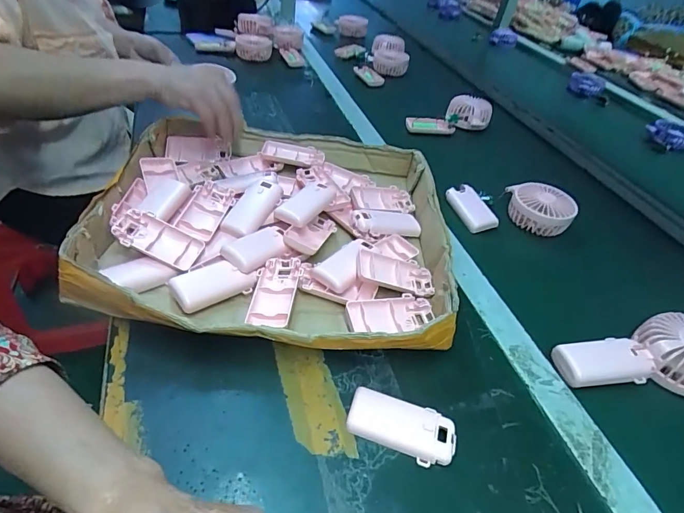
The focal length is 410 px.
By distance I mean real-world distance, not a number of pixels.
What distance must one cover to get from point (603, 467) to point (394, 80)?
0.96 metres

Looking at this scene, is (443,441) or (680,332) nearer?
(443,441)

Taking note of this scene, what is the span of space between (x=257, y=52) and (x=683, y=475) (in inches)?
43.92

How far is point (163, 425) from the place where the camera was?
34.2cm

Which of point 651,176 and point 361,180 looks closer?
point 361,180

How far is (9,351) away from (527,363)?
0.47 metres

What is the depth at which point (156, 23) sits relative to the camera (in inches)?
46.76

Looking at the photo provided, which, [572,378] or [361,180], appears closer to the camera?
[572,378]

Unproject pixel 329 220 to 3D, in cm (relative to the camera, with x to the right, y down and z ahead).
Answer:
(-1.9, -5.0, 56.5)

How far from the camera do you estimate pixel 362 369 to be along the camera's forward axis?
0.42m

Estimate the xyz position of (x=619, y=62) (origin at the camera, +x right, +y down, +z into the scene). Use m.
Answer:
(0.906, -0.637, 1.410)

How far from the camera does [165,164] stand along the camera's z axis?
1.816ft

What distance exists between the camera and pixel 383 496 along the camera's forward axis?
0.33 m

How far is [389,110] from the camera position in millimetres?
984

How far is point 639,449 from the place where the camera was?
480 millimetres

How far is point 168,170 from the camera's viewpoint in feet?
1.81

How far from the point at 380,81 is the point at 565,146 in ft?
1.51

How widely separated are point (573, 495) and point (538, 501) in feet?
0.10

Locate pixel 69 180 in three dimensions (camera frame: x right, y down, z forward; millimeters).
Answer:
(-538, -149, 780)

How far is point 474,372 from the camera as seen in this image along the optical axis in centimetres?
43.2

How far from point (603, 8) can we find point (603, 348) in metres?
2.33

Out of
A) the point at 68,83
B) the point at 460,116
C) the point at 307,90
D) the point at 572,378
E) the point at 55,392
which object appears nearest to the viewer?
the point at 55,392

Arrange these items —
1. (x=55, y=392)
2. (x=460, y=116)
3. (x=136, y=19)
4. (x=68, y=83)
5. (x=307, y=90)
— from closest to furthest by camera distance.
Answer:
1. (x=55, y=392)
2. (x=68, y=83)
3. (x=460, y=116)
4. (x=307, y=90)
5. (x=136, y=19)
